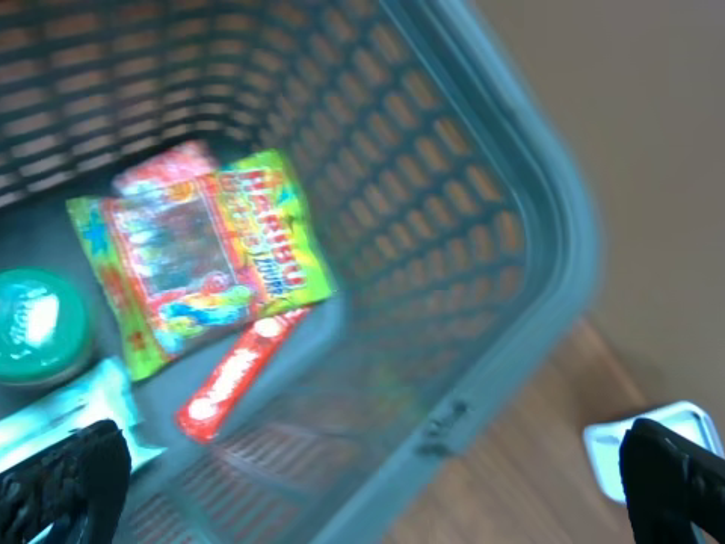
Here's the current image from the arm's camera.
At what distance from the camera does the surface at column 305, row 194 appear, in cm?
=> 42.5
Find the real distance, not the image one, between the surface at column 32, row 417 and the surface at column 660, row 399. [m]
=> 0.697
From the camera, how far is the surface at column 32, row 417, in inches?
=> 13.0
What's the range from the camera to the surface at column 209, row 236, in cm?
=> 39.8
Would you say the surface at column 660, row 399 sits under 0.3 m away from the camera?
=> Nope
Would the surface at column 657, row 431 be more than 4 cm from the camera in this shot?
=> Yep
